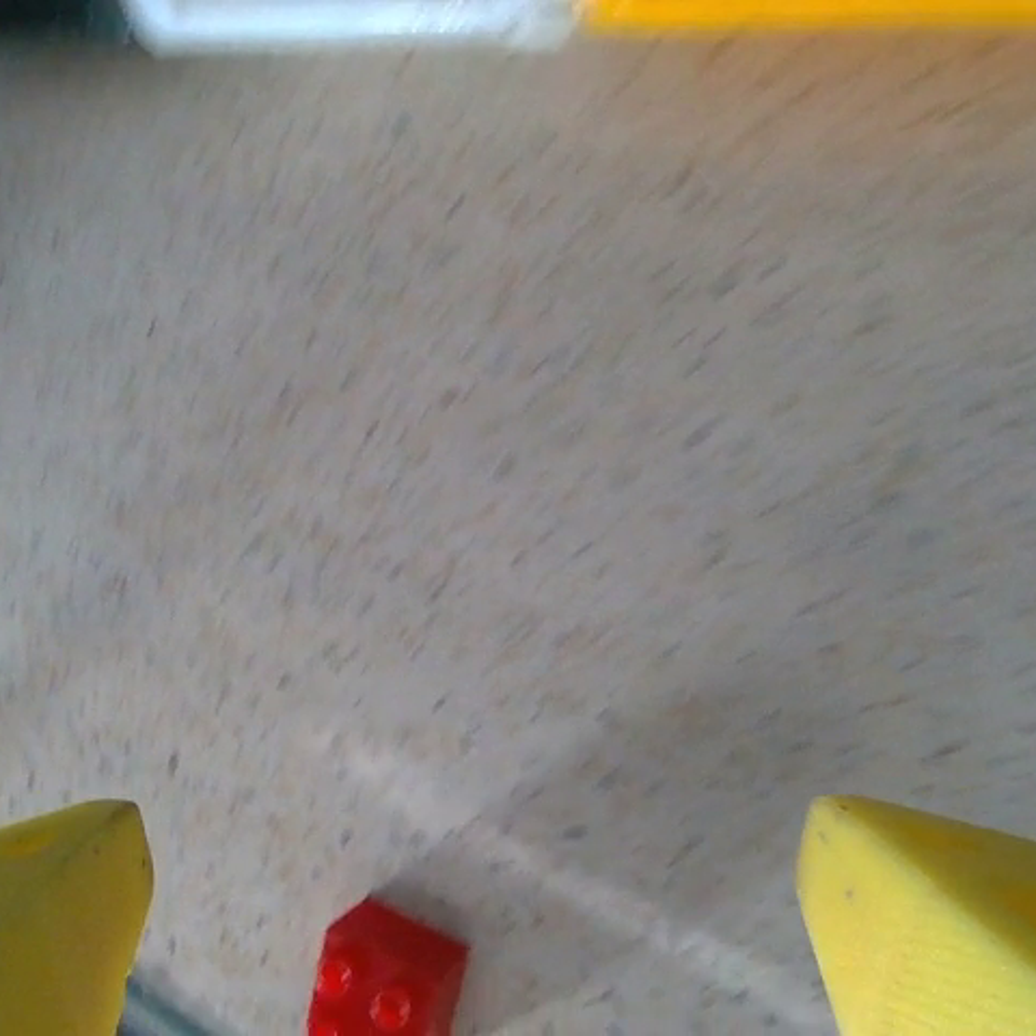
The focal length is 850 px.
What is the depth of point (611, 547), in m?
0.197
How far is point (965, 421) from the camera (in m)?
0.167
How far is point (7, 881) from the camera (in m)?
0.070
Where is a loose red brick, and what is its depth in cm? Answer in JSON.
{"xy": [385, 978], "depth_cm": 20.1}
